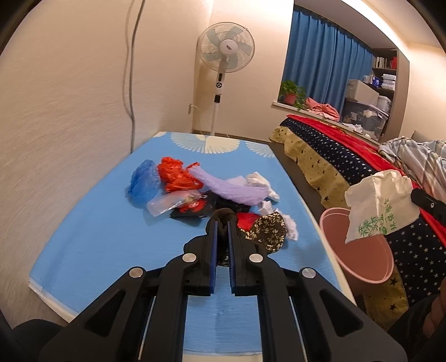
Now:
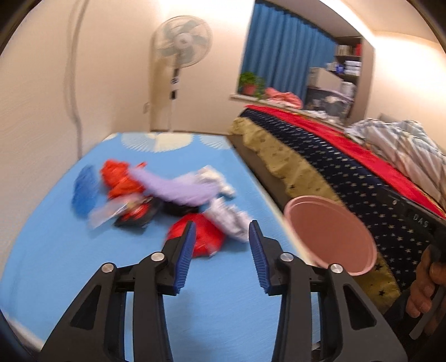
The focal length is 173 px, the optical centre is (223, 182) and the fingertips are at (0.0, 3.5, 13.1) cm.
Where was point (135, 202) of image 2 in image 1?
[193, 198]
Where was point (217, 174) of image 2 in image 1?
[265, 180]
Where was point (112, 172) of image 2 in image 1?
[170, 168]
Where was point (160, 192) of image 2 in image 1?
[219, 191]
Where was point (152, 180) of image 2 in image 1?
[209, 179]
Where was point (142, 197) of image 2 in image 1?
[199, 194]
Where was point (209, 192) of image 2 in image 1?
[262, 195]
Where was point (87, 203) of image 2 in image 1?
[147, 193]
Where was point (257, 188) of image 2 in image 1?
[299, 197]
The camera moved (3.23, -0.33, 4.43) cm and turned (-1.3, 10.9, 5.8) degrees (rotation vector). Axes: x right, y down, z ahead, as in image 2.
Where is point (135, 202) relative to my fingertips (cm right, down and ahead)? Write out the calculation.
In image 1: (193, 198)
Lens distortion: too large to triangulate
Estimated depth: about 24.9 cm
Right of the camera: about -14.0 cm
Down from the camera: about 3.3 cm
From the fingertips = (right, down, depth) - fingertips = (-14.0, 3.3, 24.9) - (0.0, 3.5, 13.1) = (-14.0, -0.2, 11.8) cm
Between the fingers? no
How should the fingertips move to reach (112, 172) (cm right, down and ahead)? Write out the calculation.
In image 1: (170, 168)
Lens distortion: too large to triangulate
Estimated depth: about 27.4 cm
Right of the camera: about -20.7 cm
Down from the camera: about -1.7 cm
From the fingertips = (right, down, depth) - fingertips = (-20.7, -1.7, 27.4) - (0.0, 3.5, 13.1) = (-20.7, -5.2, 14.3) cm
Between the fingers? no
